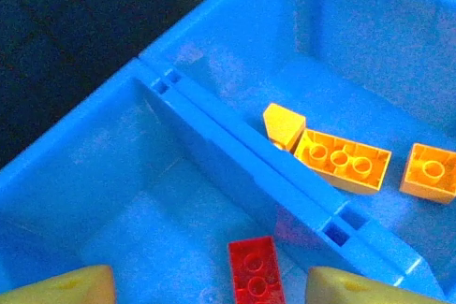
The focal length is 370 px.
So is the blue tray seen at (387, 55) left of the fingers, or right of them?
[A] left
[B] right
B
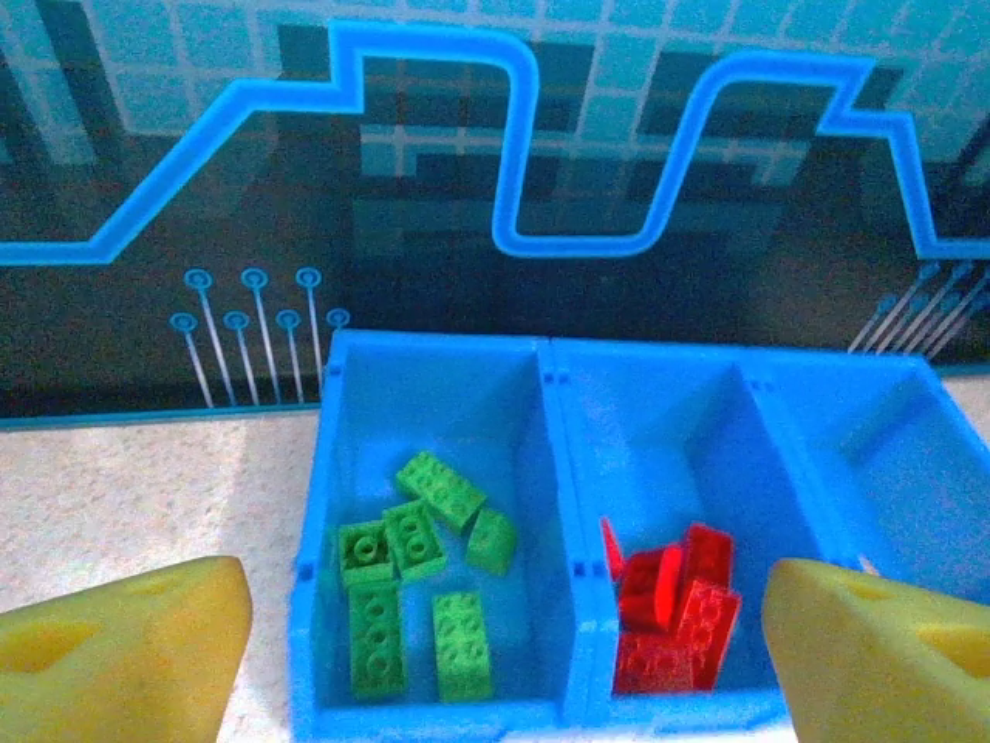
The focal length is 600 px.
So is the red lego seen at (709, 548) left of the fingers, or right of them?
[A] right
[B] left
A
